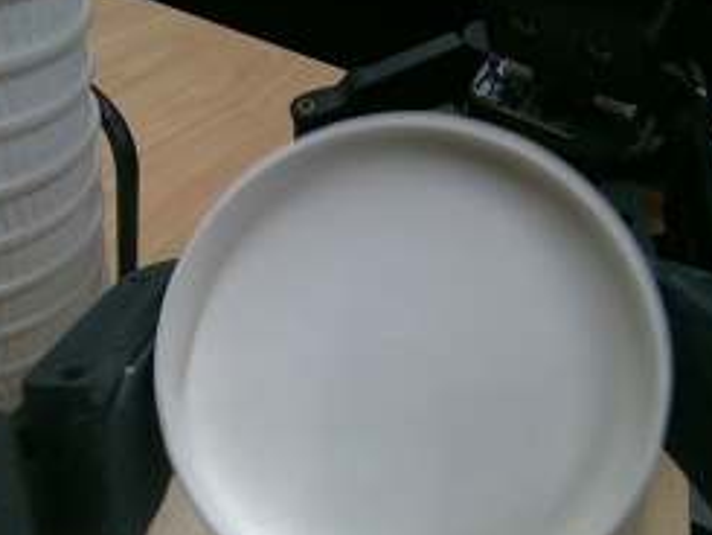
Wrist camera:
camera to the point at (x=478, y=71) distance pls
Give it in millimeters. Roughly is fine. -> 165
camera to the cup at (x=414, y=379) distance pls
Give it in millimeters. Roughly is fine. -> 78
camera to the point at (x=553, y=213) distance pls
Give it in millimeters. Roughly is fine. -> 77
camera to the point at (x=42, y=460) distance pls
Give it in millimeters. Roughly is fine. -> 70
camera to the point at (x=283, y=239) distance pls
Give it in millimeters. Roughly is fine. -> 79
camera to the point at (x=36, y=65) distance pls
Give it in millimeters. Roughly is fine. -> 134
